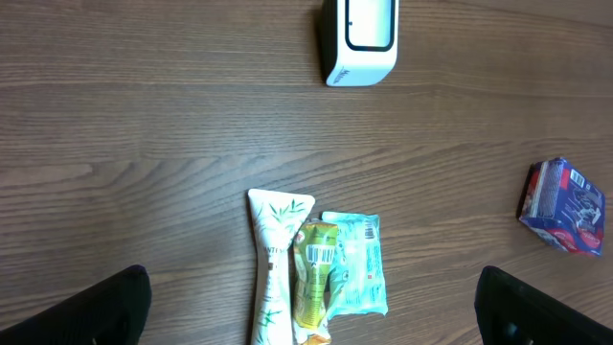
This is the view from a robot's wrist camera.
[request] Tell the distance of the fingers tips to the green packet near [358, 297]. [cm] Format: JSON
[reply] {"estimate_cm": 30.3}
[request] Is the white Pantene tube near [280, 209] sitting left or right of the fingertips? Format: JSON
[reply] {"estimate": "left"}
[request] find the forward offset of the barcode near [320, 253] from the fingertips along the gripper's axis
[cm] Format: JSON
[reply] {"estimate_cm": 19.8}
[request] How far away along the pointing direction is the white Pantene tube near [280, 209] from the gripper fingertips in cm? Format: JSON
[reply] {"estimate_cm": 23.9}
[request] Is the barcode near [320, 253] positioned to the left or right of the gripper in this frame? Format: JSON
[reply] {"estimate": "right"}
